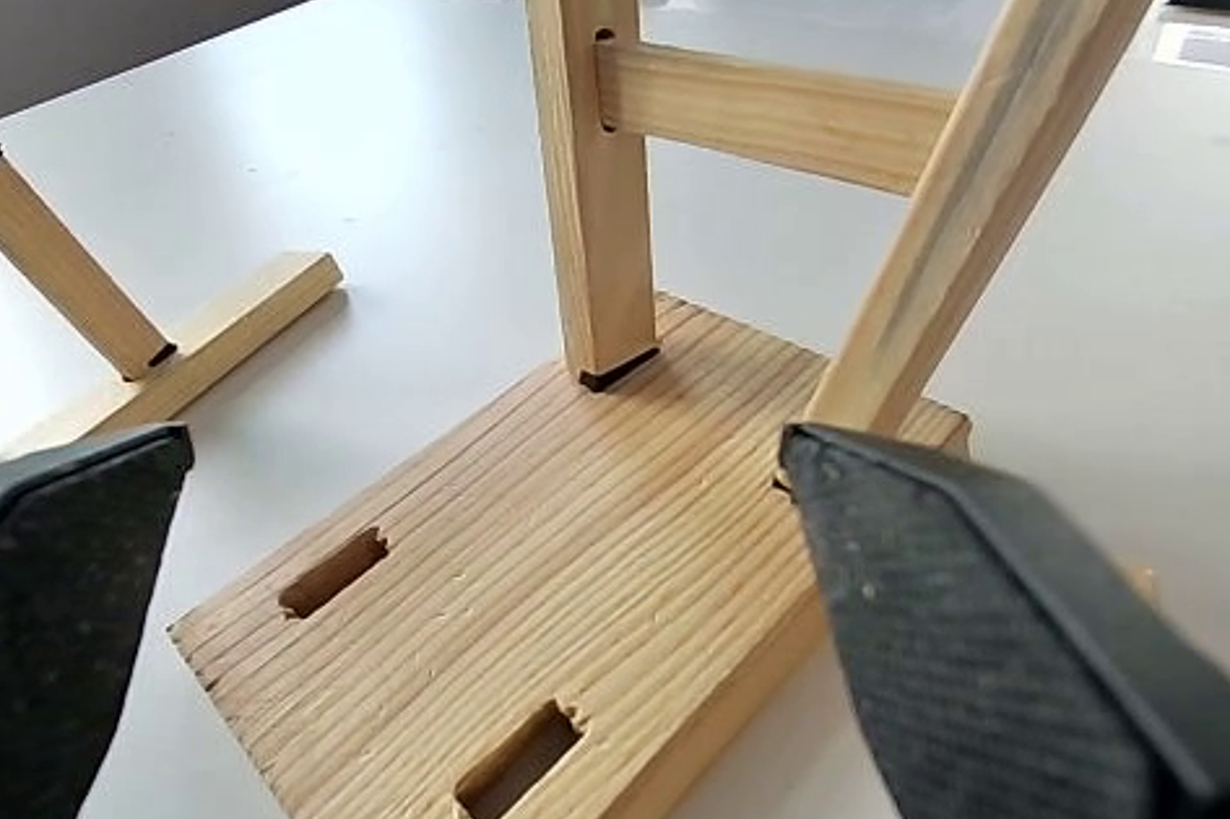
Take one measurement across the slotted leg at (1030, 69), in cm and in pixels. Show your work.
True size ≈ 2.0 cm
Edges: (989, 47), (1094, 104)
Size in the image = √((1094 − 989)² + (104 − 47)²) = 119 px
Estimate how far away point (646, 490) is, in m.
0.256
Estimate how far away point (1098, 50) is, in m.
0.130
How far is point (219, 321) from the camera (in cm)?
37.9
